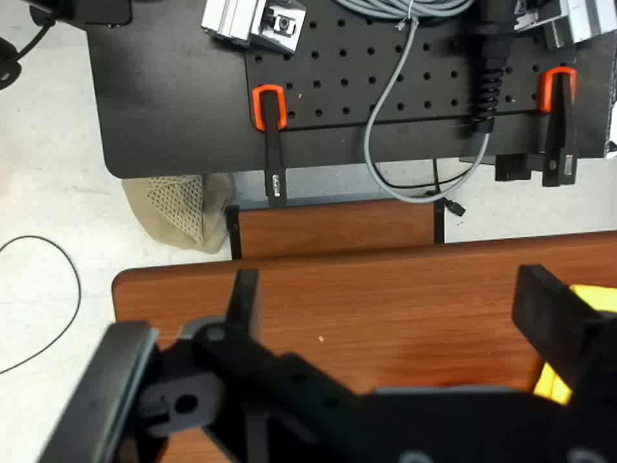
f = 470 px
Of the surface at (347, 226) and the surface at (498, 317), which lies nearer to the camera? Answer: surface at (498, 317)
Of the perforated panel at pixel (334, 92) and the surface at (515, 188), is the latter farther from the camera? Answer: Yes.
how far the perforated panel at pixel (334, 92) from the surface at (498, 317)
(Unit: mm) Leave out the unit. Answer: 271
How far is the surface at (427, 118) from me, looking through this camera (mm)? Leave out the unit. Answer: 478
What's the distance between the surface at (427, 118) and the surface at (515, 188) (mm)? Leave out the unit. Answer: 873
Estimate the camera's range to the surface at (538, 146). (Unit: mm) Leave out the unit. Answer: 493
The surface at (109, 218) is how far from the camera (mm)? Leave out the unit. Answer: 1205
